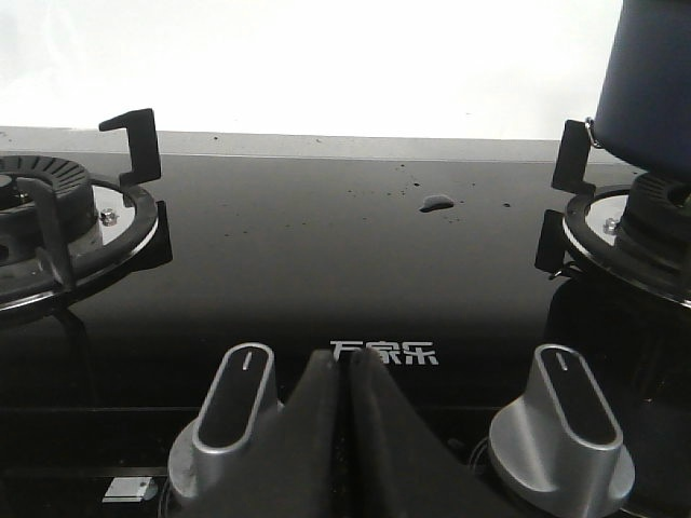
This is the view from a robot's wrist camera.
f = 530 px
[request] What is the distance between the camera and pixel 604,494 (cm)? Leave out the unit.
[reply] 15.2
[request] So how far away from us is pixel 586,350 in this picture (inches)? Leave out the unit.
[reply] 9.7
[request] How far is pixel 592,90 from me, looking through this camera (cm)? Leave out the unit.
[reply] 55.0
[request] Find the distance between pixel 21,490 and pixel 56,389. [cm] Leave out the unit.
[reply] 4.8
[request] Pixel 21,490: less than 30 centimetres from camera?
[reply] yes
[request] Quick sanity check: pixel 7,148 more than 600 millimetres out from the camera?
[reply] no
